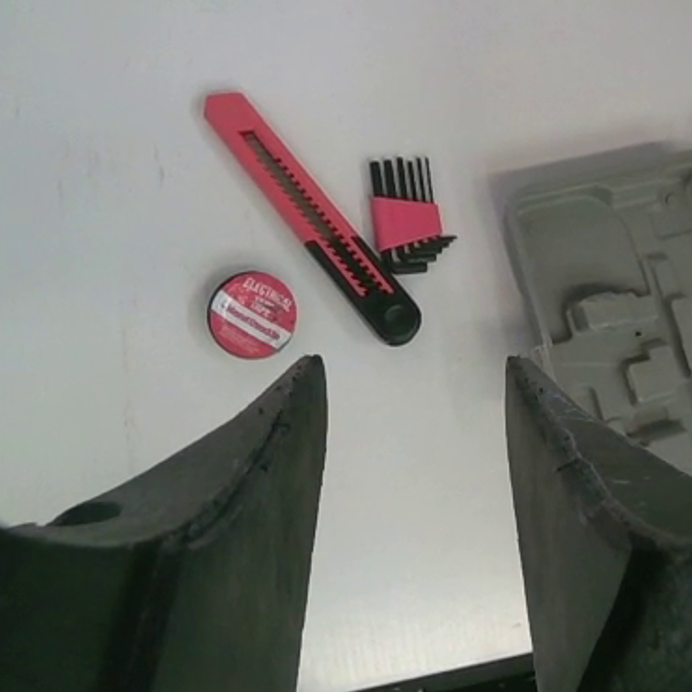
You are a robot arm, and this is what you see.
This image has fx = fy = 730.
distance between the round red disc @ [252, 310] and the grey tool case @ [666, 331] = 8 inches
measured depth of the grey tool case @ [666, 331] = 15 inches
